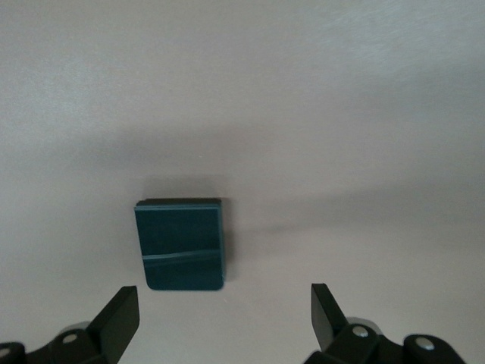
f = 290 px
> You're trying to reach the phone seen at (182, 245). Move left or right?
Left.
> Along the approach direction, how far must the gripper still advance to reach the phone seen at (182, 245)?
~0.08 m.
